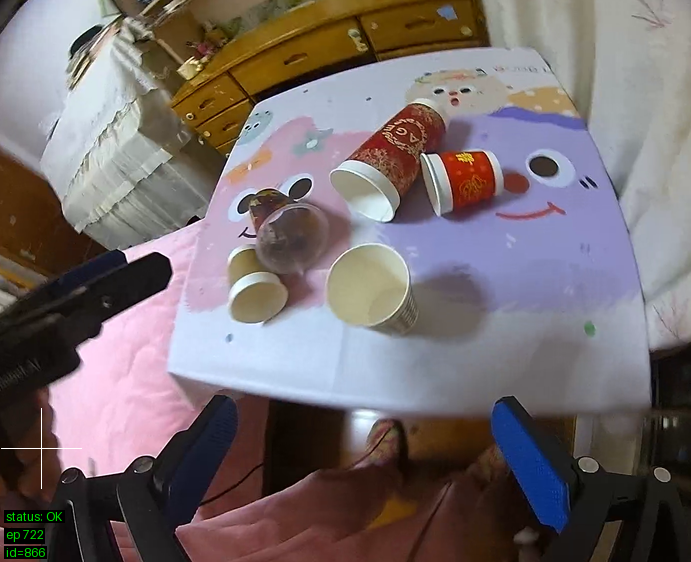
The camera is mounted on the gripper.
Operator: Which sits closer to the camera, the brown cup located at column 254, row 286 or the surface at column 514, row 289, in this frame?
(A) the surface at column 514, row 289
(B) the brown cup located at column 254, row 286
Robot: A
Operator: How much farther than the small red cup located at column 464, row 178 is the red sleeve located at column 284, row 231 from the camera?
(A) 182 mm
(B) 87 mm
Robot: B
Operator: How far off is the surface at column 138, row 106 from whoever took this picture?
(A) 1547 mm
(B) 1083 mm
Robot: B
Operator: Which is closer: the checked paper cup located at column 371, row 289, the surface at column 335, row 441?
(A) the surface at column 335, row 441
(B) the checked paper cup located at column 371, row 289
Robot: B
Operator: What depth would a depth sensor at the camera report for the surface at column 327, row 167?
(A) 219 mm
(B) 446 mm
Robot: B
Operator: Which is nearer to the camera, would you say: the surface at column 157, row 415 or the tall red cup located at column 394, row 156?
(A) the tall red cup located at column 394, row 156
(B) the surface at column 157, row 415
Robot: A
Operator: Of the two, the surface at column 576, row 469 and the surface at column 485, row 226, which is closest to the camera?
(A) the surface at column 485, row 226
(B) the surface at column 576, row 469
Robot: B
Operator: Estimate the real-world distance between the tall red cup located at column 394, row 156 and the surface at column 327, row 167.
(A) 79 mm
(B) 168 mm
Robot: B
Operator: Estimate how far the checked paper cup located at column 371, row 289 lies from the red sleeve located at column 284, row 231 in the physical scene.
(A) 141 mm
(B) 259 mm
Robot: A
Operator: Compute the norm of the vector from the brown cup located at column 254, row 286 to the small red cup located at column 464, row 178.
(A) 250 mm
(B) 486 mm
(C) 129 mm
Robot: A
